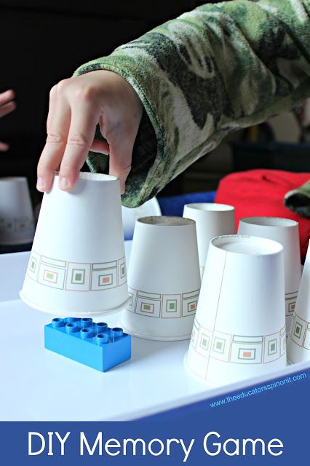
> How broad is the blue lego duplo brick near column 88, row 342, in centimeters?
Best guess: 3.2cm.
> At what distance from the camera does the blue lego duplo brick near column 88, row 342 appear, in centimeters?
The blue lego duplo brick near column 88, row 342 sits about 59.4cm away.
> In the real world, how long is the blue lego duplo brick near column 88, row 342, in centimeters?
I'd put the blue lego duplo brick near column 88, row 342 at 6.3cm.
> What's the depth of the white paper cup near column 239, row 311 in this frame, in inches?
The white paper cup near column 239, row 311 sits about 21.9in away.
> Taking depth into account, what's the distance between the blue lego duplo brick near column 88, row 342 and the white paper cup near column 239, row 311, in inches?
Estimated: 4.4in.
